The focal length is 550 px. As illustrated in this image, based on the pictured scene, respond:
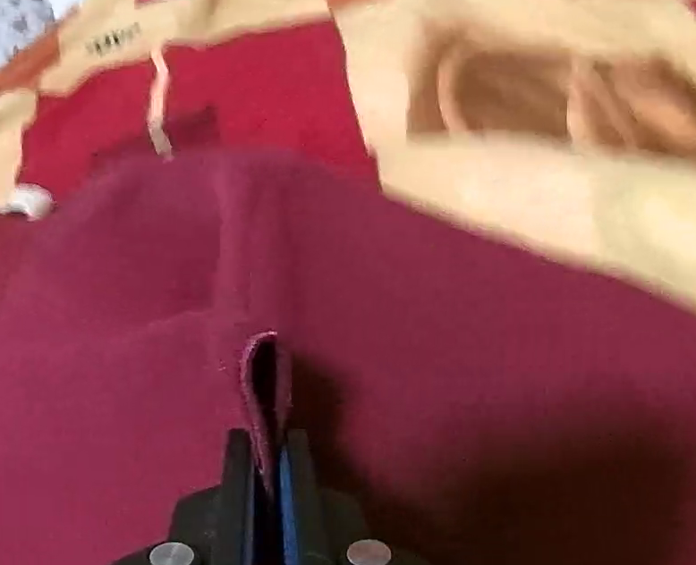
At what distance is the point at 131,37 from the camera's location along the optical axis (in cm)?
38.9

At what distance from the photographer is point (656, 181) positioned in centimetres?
16.8

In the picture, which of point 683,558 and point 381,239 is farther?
point 381,239

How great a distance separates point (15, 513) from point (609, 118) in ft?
0.963

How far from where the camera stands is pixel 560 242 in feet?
0.541

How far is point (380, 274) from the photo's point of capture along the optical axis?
156 mm

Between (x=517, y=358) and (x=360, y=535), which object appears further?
(x=517, y=358)

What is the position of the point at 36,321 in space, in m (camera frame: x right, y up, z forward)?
(-0.115, -0.014, 0.181)

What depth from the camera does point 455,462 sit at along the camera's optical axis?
0.124 meters

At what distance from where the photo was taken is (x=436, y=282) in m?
0.152

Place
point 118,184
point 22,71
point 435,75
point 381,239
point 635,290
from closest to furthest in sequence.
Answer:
point 635,290 → point 381,239 → point 118,184 → point 435,75 → point 22,71

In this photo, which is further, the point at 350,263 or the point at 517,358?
the point at 350,263

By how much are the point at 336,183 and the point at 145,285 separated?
73 mm

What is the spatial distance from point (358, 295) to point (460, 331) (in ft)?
0.099

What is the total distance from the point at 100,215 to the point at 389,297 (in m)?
0.119

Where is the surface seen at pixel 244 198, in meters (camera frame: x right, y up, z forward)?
(-0.034, 0.028, 0.181)

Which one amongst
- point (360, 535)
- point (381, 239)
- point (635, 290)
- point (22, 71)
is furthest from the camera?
point (22, 71)

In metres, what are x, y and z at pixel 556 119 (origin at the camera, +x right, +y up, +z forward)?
(0.101, 0.076, 0.241)

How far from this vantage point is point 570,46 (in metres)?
0.268

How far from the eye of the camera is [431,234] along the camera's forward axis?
6.38 inches

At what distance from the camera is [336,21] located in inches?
13.03

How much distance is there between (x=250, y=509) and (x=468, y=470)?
5.9 centimetres

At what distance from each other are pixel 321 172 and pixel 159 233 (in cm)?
6.1
